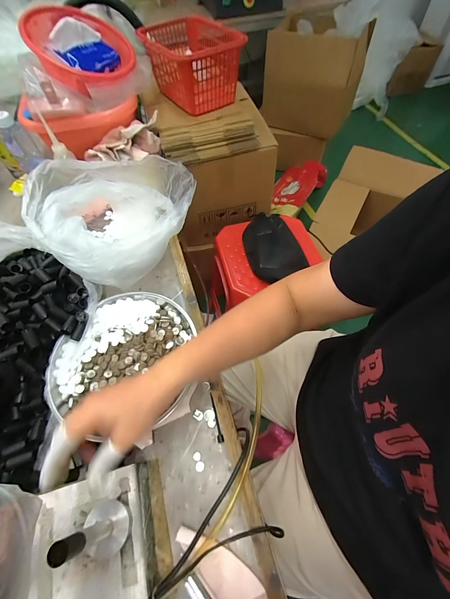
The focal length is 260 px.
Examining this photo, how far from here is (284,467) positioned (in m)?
0.449

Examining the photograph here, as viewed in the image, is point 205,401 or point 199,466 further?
point 205,401

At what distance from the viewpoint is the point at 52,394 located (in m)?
0.390

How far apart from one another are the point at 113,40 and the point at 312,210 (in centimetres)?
109.1

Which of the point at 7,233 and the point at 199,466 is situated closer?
the point at 199,466

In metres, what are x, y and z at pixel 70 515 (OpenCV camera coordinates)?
(-0.178, 0.248, 0.302)

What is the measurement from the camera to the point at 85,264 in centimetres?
42.4

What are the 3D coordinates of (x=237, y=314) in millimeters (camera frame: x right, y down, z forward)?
(17, 19, 349)

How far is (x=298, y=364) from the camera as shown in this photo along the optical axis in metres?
0.476

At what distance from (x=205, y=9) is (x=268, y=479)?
198.5 cm

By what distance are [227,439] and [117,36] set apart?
0.942 meters

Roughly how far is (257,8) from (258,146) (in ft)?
3.476

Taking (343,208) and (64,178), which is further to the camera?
(343,208)

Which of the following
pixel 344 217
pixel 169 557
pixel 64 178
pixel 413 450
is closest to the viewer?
pixel 413 450

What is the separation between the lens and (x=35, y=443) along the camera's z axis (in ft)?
1.196

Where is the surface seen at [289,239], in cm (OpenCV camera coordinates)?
(18.1, -16.7, 73.4)

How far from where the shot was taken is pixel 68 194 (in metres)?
0.469

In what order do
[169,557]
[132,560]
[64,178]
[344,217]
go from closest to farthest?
[132,560] → [169,557] → [64,178] → [344,217]

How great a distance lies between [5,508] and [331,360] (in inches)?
14.17

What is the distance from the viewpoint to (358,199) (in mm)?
1191

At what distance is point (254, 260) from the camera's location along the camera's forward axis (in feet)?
2.367

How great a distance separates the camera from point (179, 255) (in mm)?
525

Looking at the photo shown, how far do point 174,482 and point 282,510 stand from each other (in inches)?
7.34
